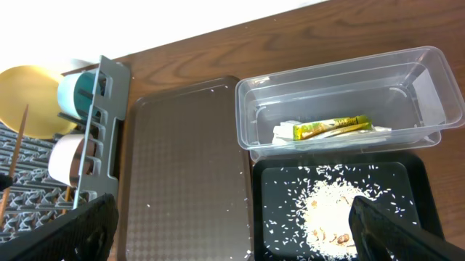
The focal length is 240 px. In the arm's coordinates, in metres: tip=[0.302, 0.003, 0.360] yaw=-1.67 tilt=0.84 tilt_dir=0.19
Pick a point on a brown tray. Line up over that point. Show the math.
Brown tray: at (187, 220)
Spot straight below the gripper: (293, 219)
Error right in the picture ≈ -0.208 m
Error up in the picture ≈ -0.005 m
Picture right, in the arm's axes = (cos(yaw), sin(yaw)) = (cos(-1.67), sin(-1.67)) = (-0.099, -0.995)
Picture up, in the arm's axes = (-sin(yaw), cos(yaw)) = (0.995, -0.099)
Move = error right * picture right + error up * picture up = -0.208 * (-0.099, -0.995) + (-0.005) * (0.995, -0.099) = (0.016, 0.207) m
Goal = tip + move = (0.302, 0.003) + (0.016, 0.207) = (0.318, 0.210) m
Distance to move = sqrt(0.016^2 + 0.207^2) = 0.208 m
Lined up to begin with (within 0.02 m)? 0.208 >= 0.02, so no
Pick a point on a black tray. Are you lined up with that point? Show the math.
Black tray: at (399, 175)
Spot straight below the gripper: (293, 219)
Error right in the picture ≈ 0.179 m
Error up in the picture ≈ 0.069 m
Picture right, in the arm's axes = (cos(yaw), sin(yaw)) = (cos(-1.67), sin(-1.67)) = (-0.099, -0.995)
Picture up, in the arm's axes = (-sin(yaw), cos(yaw)) = (0.995, -0.099)
Move = error right * picture right + error up * picture up = 0.179 * (-0.099, -0.995) + 0.069 * (0.995, -0.099) = (0.051, -0.185) m
Goal = tip + move = (0.302, 0.003) + (0.051, -0.185) = (0.353, -0.182) m
Distance to move = sqrt(0.051^2 + (-0.185)^2) = 0.192 m
Lined up (within 0.02 m)? 0.192 >= 0.02, so no
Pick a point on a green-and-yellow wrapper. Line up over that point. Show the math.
Green-and-yellow wrapper: at (309, 130)
Spot straight below the gripper: (293, 219)
Error right in the picture ≈ 0.042 m
Error up in the picture ≈ 0.151 m
Picture right, in the arm's axes = (cos(yaw), sin(yaw)) = (cos(-1.67), sin(-1.67)) = (-0.099, -0.995)
Picture up, in the arm's axes = (-sin(yaw), cos(yaw)) = (0.995, -0.099)
Move = error right * picture right + error up * picture up = 0.042 * (-0.099, -0.995) + 0.151 * (0.995, -0.099) = (0.146, -0.057) m
Goal = tip + move = (0.302, 0.003) + (0.146, -0.057) = (0.448, -0.054) m
Distance to move = sqrt(0.146^2 + (-0.057)^2) = 0.157 m
Lined up to begin with (within 0.02 m)? 0.157 >= 0.02, so no
